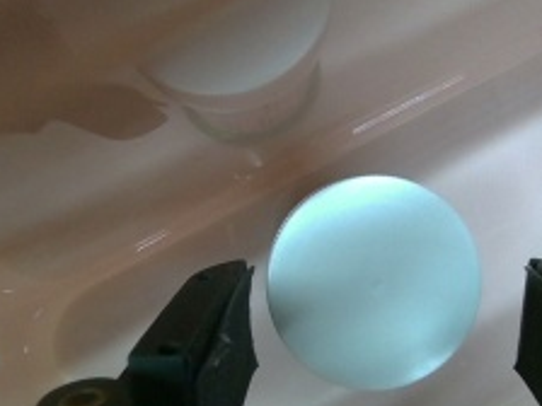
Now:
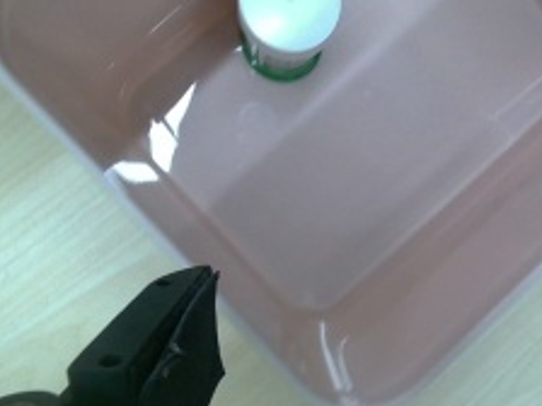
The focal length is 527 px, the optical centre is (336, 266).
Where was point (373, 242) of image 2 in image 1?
out of view
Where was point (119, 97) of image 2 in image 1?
[52, 304]
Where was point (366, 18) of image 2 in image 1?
[494, 246]
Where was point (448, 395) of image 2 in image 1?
out of view
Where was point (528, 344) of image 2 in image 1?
out of view
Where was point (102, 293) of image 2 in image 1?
out of view
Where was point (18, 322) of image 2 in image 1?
out of view
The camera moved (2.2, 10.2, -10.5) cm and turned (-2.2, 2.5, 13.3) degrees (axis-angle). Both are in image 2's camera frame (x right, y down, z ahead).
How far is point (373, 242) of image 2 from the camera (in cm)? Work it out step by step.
In image 1: out of view, so can't triangulate
Depth: about 27.4 cm
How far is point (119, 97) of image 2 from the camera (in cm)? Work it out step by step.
In image 1: (52, 304)
Lens distortion: small
Corrected for the turn = (52, 304) rotated by (2.2, -2.5, -13.3) degrees = (38, 353)
Shift in y = 353 - 97 = 256 px
Pixels from centre = 353 - 266 = 87 px
Depth = (focal length * move down - pixels from centre * move ahead) / shift = (527 * 10.2 - 87 * (-10.5)) / 256 = (5375.4 - (-913.5)) / 256 = 6288.9 / 256 = 24.6 cm
